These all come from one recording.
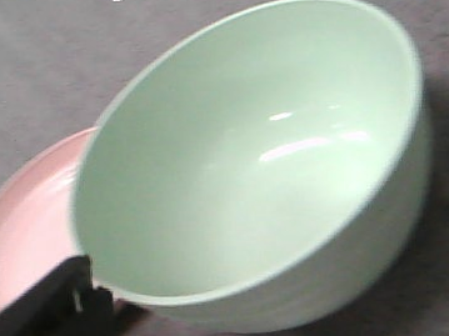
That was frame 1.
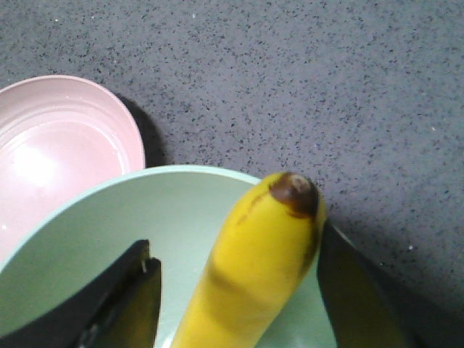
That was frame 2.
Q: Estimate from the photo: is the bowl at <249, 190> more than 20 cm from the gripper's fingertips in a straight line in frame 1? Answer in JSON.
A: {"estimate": true}
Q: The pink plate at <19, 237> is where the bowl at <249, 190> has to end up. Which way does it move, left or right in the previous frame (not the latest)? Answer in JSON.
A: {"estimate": "left"}
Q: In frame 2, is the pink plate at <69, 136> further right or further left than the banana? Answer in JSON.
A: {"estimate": "left"}
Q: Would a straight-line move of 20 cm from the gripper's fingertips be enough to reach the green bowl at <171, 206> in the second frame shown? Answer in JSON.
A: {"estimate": true}
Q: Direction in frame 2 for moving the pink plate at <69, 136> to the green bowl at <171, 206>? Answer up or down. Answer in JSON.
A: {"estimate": "down"}
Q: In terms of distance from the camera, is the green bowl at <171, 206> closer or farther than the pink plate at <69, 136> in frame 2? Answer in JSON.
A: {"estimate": "closer"}
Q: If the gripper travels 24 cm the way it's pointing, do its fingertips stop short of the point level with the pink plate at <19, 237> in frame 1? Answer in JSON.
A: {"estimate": true}
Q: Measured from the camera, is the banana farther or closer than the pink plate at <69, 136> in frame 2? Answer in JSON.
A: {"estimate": "closer"}
